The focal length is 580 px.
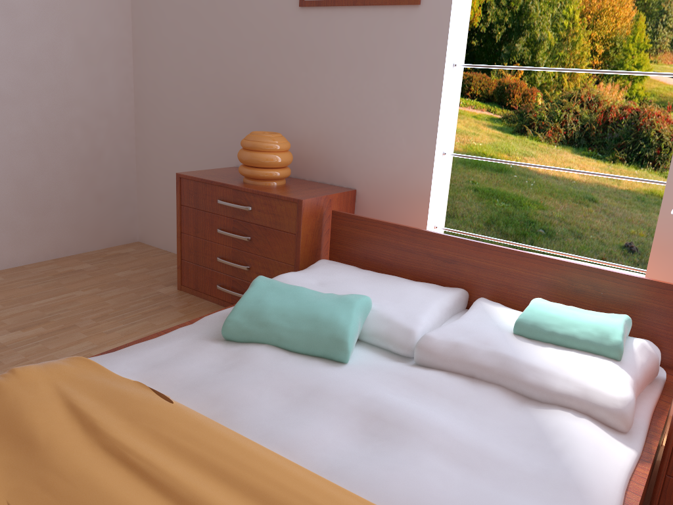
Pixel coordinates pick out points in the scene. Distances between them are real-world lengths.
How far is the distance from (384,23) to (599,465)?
6.43 feet

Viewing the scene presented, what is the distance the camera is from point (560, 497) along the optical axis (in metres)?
1.21

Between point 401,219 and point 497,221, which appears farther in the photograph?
point 497,221

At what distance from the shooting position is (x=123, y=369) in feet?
5.26

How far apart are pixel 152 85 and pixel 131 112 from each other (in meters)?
0.26

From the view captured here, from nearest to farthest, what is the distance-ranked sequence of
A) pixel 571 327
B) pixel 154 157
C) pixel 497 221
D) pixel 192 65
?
1. pixel 571 327
2. pixel 192 65
3. pixel 154 157
4. pixel 497 221

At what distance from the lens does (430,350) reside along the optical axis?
1.73 m

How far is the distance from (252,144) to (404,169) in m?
0.70

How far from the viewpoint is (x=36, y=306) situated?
2749 mm

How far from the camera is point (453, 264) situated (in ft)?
7.52

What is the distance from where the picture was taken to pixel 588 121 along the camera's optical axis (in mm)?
4045

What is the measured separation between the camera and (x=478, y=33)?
4.22 meters

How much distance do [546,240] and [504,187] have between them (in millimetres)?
505

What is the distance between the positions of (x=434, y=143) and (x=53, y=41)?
216cm

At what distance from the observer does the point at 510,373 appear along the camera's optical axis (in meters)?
1.63

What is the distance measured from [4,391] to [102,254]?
2298 mm

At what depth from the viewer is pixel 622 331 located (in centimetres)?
170

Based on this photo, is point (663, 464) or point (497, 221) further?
point (497, 221)

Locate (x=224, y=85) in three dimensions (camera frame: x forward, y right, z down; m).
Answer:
(3.17, -0.61, -0.90)

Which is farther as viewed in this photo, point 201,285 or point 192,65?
point 192,65

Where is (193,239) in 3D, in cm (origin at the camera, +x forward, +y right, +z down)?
(294, -72, -7)

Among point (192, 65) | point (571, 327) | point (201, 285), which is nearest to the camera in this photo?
point (571, 327)

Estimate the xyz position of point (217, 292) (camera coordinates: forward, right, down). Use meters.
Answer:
(2.91, -0.60, 0.20)
